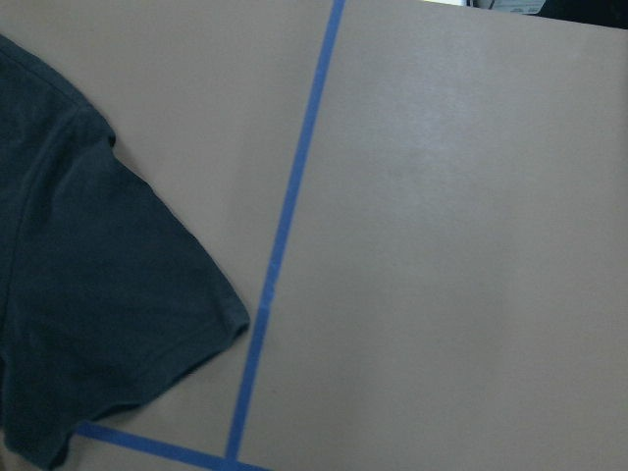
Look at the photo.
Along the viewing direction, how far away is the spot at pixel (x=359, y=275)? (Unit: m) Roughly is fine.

0.34

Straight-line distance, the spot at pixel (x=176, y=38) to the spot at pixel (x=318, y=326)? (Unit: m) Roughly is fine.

0.28

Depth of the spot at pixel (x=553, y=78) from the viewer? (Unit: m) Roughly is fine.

0.36

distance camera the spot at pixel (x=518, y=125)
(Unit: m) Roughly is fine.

0.35

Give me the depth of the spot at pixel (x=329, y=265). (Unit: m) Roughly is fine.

0.34

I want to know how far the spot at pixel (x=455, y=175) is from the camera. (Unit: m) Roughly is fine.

0.35

